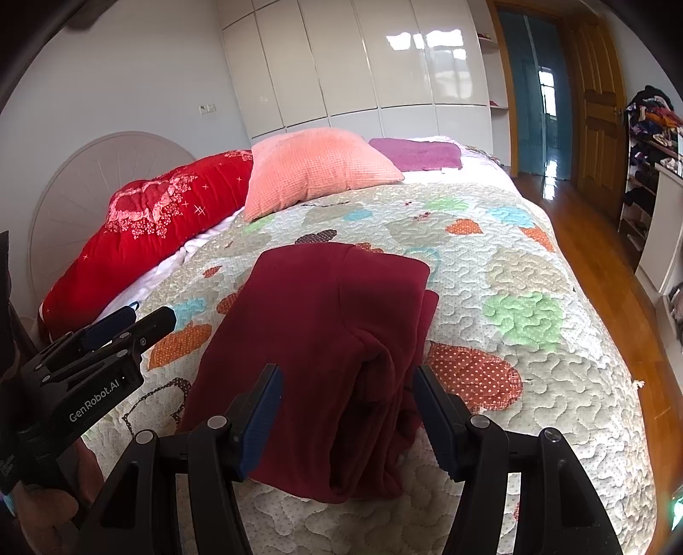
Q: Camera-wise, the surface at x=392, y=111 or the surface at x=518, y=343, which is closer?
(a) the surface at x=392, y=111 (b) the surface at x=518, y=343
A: (b) the surface at x=518, y=343
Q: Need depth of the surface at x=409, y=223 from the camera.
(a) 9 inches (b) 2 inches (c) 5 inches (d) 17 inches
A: (d) 17 inches
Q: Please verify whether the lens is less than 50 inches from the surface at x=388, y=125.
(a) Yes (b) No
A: (b) No
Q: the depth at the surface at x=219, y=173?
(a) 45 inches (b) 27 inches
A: (b) 27 inches
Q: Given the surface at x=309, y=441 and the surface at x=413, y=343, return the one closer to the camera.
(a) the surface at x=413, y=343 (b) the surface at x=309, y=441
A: (b) the surface at x=309, y=441
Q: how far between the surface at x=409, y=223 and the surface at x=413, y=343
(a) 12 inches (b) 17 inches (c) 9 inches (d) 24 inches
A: (a) 12 inches
